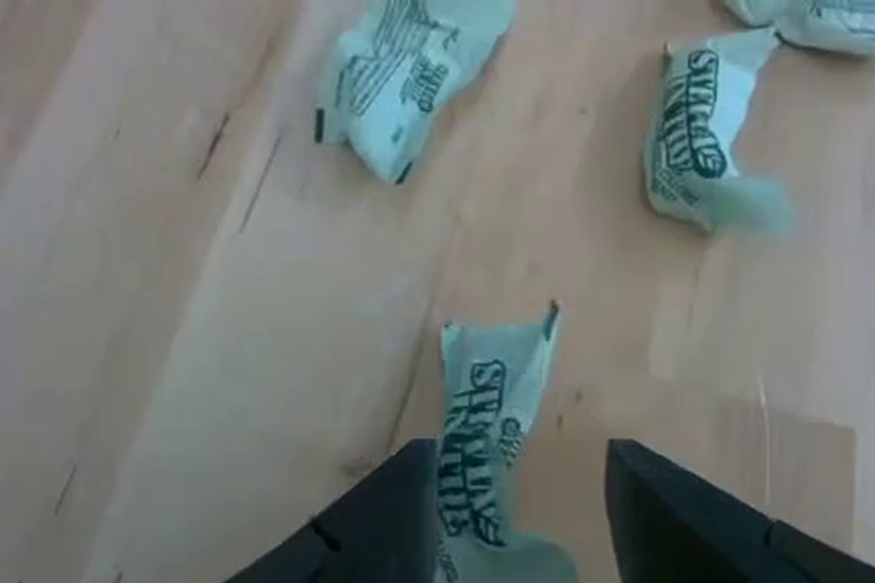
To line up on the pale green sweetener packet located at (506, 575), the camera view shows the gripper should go down.
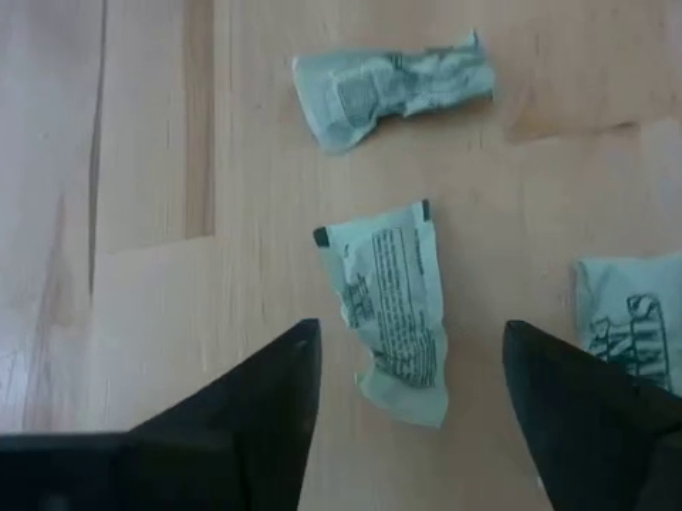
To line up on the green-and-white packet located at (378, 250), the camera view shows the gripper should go up.
